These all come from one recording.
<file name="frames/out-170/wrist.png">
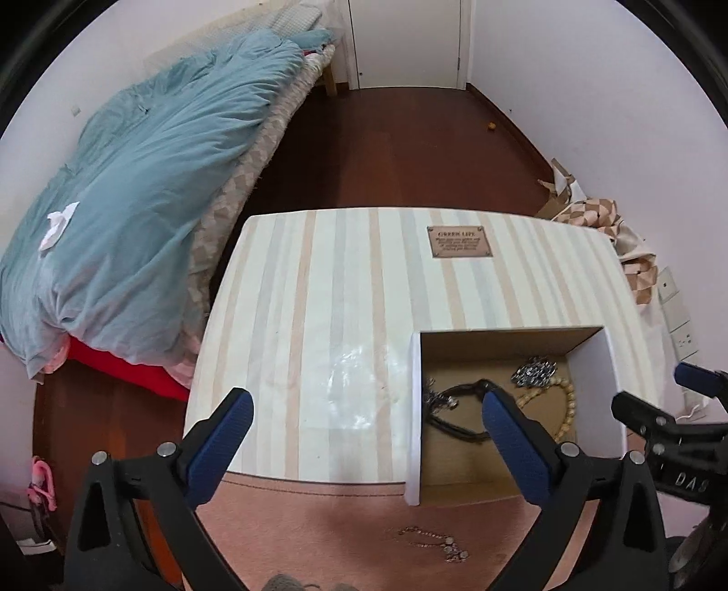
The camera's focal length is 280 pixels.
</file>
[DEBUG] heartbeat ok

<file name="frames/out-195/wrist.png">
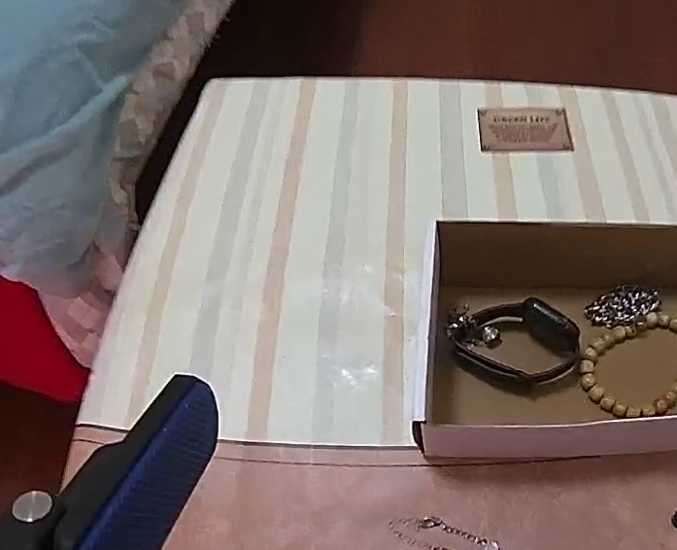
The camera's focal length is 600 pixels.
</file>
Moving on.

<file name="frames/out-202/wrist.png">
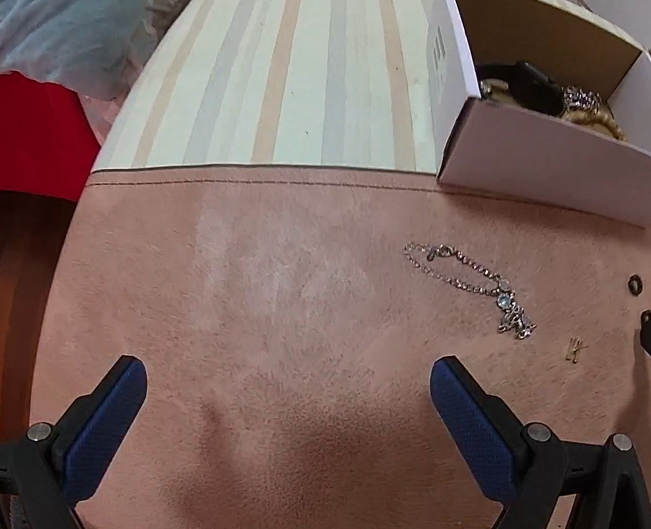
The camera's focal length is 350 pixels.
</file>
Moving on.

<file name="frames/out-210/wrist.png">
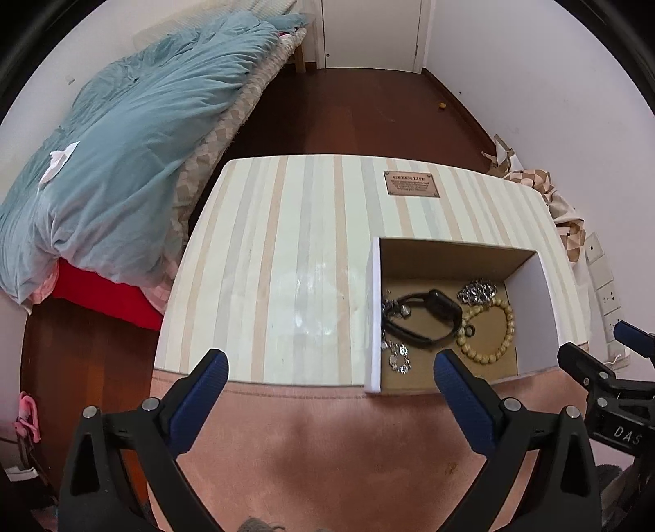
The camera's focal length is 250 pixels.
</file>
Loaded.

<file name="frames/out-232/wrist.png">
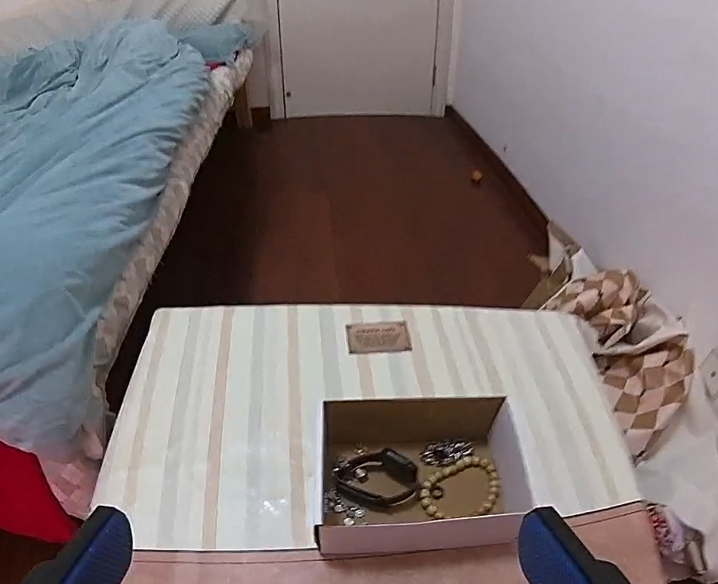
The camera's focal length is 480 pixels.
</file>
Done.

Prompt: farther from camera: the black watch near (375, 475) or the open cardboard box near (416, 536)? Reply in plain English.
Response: That would be the black watch.

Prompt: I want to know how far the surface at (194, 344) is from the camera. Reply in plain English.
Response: The camera is 0.549 m from the surface at (194, 344).

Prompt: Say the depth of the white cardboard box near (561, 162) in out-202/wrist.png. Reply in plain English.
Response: 0.138 m or so.

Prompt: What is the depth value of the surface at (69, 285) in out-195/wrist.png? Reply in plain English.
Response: It's roughly 0.468 m from the lens.

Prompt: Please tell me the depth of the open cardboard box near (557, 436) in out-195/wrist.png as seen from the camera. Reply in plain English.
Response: It's about 0.275 m away.

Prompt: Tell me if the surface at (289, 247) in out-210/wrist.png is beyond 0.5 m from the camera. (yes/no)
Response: No

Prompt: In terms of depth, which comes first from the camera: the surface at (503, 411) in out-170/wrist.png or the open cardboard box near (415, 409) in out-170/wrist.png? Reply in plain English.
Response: The surface at (503, 411) in out-170/wrist.png is nearer.

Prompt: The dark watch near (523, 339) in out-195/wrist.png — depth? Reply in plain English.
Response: Depth: 0.359 m.

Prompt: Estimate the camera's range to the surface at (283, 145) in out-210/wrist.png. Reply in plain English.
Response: It's about 1.072 m away.

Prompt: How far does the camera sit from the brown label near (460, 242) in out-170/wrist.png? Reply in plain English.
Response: Maybe 0.315 m.

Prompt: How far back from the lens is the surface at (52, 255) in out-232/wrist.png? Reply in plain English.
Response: Approximately 0.477 m.

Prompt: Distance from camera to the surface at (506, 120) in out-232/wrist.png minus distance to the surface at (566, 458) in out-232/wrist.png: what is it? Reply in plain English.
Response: About 1.358 m further away.

